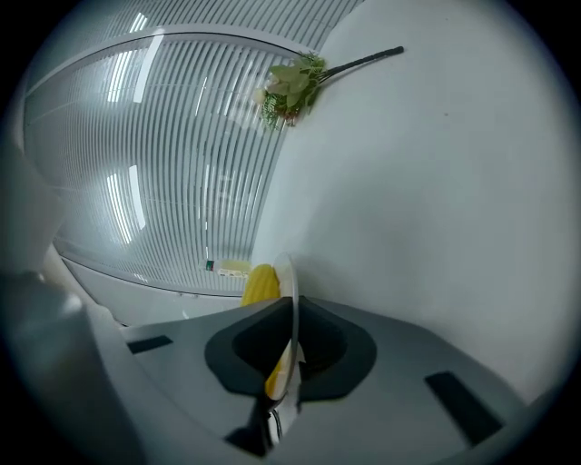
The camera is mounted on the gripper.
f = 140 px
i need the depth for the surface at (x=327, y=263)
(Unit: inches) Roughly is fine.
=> 5 inches
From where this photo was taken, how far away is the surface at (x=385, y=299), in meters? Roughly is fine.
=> 0.06 meters
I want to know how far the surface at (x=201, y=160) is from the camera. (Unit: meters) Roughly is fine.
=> 0.34 meters
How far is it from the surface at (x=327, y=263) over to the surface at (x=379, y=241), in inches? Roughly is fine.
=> 2 inches
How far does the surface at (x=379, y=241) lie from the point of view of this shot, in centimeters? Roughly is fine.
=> 8 centimeters
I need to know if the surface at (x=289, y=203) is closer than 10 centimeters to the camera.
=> no
